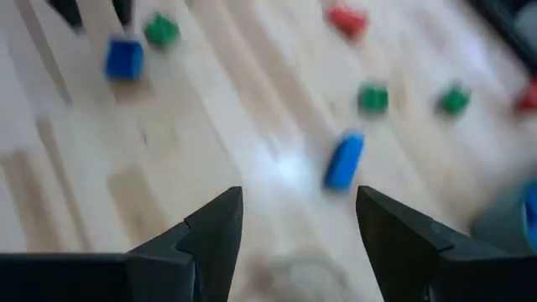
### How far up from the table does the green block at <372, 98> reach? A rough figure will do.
0.02 metres.

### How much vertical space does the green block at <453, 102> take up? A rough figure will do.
0.02 metres.

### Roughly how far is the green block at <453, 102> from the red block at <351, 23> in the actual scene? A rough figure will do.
0.17 metres.

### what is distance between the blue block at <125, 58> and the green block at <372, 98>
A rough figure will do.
0.30 metres.

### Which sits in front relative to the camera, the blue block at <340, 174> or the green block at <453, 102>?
The blue block.

